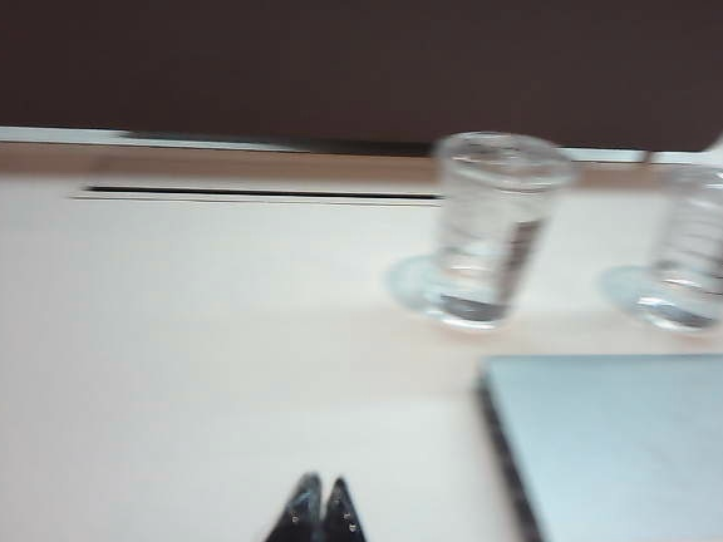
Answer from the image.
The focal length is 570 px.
The distance between the camera and the spot at pixel (626,134) comes out to 75 cm.
From the viewpoint of this photo, the spot at pixel (385,99) is 68 cm away.
The real-world distance between the spot at pixel (385,99) and the spot at pixel (298,217) is approximately 21 cm.
